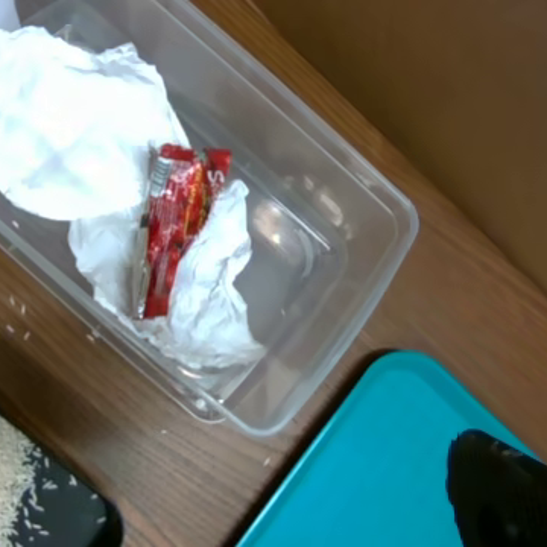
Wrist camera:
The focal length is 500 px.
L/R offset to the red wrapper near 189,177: left by 0.020 m
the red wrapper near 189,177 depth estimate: 0.365 m
